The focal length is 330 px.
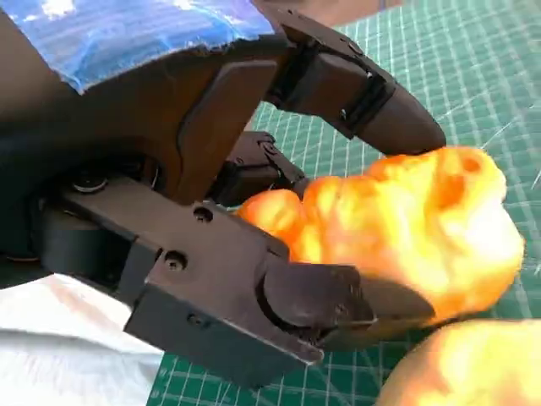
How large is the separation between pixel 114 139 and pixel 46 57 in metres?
0.015

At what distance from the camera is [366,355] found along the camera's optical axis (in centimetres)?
12.6

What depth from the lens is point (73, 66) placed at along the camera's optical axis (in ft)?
0.161

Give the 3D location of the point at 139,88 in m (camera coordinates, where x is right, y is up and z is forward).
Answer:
(-0.022, 0.019, 0.054)

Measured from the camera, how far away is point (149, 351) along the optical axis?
17.0 centimetres

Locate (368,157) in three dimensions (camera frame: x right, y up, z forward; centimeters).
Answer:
(5.9, 2.8, 19.8)

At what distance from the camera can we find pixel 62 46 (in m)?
0.050

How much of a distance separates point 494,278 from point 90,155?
0.329 ft

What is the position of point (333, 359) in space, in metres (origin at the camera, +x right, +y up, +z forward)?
(0.025, -0.061, 0.130)

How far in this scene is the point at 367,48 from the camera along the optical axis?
27.0 cm

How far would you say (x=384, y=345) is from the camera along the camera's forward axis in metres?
0.126

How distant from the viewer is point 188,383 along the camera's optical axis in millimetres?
151

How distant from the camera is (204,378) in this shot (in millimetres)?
149

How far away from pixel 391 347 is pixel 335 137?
139 mm

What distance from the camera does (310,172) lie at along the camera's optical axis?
210 mm
